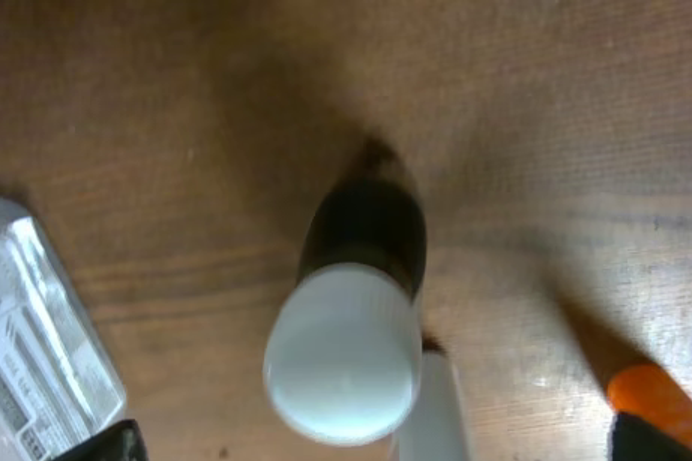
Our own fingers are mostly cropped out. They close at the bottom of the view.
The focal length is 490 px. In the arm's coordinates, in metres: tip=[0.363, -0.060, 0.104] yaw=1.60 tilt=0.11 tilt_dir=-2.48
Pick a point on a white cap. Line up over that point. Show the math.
White cap: at (341, 359)
Going straight down, the gripper lands at: (357, 447)
Error right in the picture ~ -0.003 m
Error up in the picture ~ 0.020 m
Picture right, in the arm's axes = (cos(yaw), sin(yaw)) = (cos(1.60), sin(1.60)) = (-0.029, 1.000)
Picture up, in the arm's axes = (-sin(yaw), cos(yaw)) = (-1.000, -0.029)
Move = error right * picture right + error up * picture up = -0.003 * (-0.029, 1.000) + 0.020 * (-1.000, -0.029) = (-0.020, -0.004) m
Target = tip + move = (0.363, -0.060) + (-0.020, -0.004) = (0.343, -0.064) m
Distance to move = sqrt((-0.020)**2 + (-0.004)**2) = 0.02040 m
Lined up before the move (within 0.02 m)? 0.02040 >= 0.02, so no
